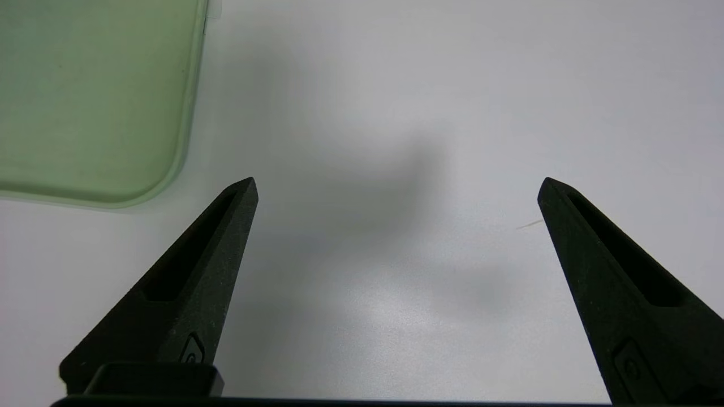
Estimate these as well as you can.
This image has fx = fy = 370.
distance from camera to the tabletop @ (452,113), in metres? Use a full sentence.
The camera sees the tabletop @ (452,113) at a depth of 0.212 m.
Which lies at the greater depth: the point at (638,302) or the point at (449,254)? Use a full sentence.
Ranking the point at (638,302) and the point at (449,254) by depth, the farther comes out as the point at (449,254).
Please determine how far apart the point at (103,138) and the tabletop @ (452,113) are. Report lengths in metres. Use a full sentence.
The real-world distance between the point at (103,138) and the tabletop @ (452,113) is approximately 0.192 m.
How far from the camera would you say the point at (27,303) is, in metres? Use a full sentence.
The point at (27,303) lies at roughly 0.190 m from the camera.
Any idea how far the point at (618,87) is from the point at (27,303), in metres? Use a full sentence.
The real-world distance between the point at (618,87) and the point at (27,303) is approximately 0.354 m.
